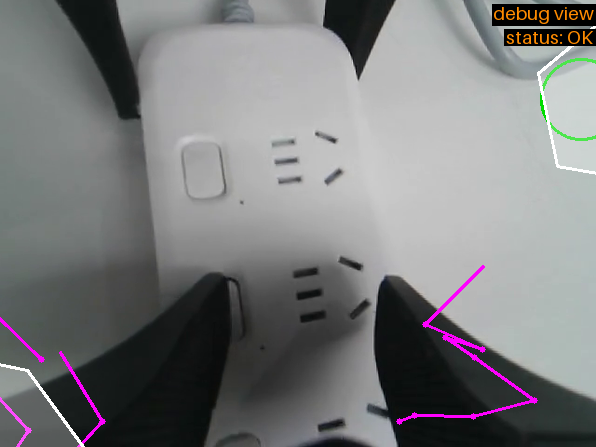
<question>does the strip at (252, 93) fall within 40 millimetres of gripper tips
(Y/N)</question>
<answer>N.</answer>
